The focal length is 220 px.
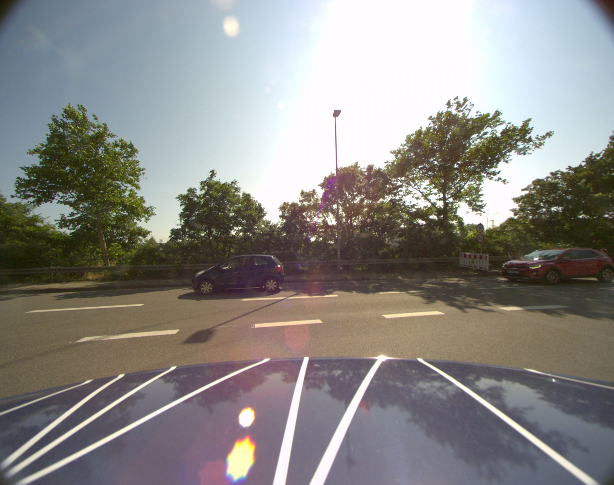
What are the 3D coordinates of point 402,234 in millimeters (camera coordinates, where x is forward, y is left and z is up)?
(17640, -7570, 627)

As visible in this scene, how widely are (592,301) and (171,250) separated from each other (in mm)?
18679

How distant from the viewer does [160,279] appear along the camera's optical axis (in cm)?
1284

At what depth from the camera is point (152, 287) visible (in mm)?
10998

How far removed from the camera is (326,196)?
17.4 metres

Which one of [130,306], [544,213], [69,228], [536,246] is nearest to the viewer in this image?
[130,306]

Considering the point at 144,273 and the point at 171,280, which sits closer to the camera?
the point at 171,280

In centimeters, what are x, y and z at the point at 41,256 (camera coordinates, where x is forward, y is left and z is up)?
(1324, 1598, -85)

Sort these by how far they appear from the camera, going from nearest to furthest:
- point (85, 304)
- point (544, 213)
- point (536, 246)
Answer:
1. point (85, 304)
2. point (536, 246)
3. point (544, 213)

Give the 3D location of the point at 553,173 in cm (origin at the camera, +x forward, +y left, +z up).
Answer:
(2009, -2222, 616)

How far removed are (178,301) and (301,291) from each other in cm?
466

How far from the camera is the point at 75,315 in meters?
6.37

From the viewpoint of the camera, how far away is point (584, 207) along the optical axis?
17.1 metres

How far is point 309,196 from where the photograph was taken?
1712cm

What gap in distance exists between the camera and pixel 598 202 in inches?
666

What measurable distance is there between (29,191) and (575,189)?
38.3 meters

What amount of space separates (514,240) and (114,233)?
100ft

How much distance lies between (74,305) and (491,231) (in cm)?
2349

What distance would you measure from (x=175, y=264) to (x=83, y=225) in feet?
29.1

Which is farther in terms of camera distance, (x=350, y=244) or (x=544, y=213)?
(x=544, y=213)

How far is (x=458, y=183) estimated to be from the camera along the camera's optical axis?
16.2 metres

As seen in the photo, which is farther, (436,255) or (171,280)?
(436,255)

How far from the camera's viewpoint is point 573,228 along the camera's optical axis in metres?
17.5
